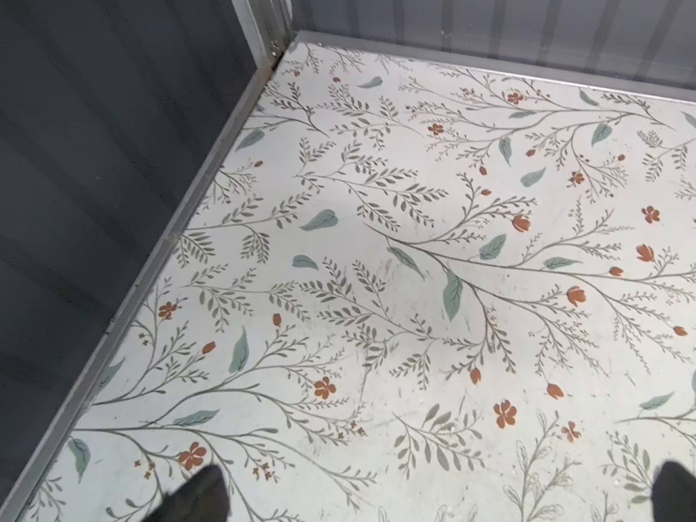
**Question:** At what distance from the camera does the point at (x=310, y=77) appear? Report lengths in m.
**Answer:** 0.473

**Question:** At what distance from the camera does the point at (x=109, y=259) appear? Report lengths in m.
**Answer:** 0.414

**Question:** At what distance from the camera does the point at (x=336, y=521) appear? Report lengths in m.
**Answer:** 0.282

**Question:** At what distance from the camera does the point at (x=344, y=65) appear? Report lengths in m.
**Answer:** 0.475

